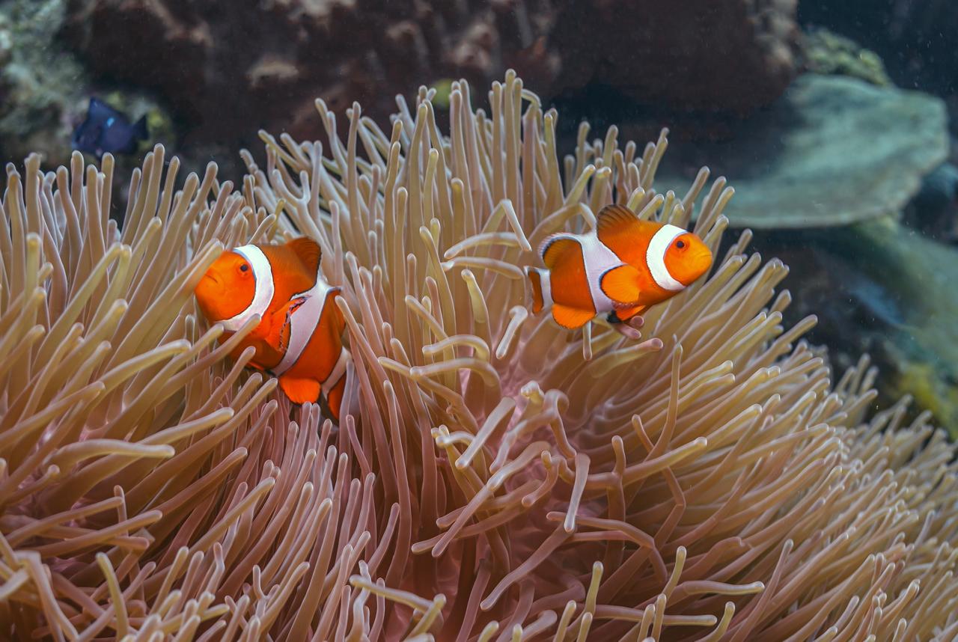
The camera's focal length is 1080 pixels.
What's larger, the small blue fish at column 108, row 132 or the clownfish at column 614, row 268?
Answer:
the clownfish
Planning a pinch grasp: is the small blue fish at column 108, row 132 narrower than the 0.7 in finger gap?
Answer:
no
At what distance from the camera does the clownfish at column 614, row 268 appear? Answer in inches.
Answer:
approximately 18 in
